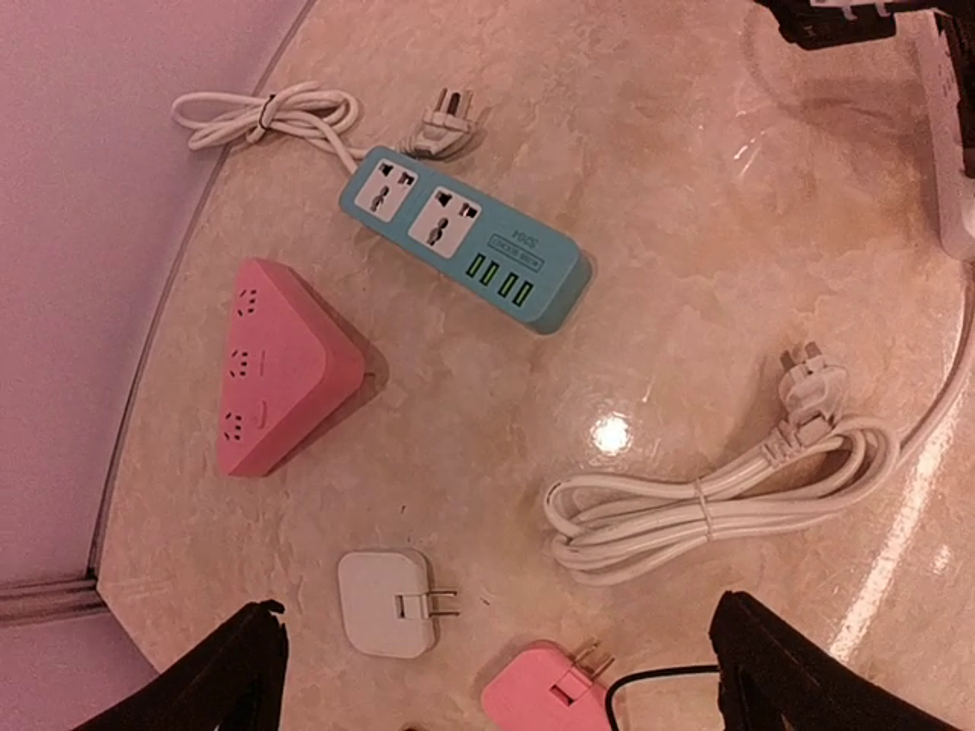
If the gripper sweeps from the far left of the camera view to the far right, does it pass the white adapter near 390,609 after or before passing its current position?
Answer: Before.
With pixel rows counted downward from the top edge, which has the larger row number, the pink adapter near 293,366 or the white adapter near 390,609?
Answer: The white adapter.
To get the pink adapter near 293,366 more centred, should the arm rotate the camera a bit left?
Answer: Yes.
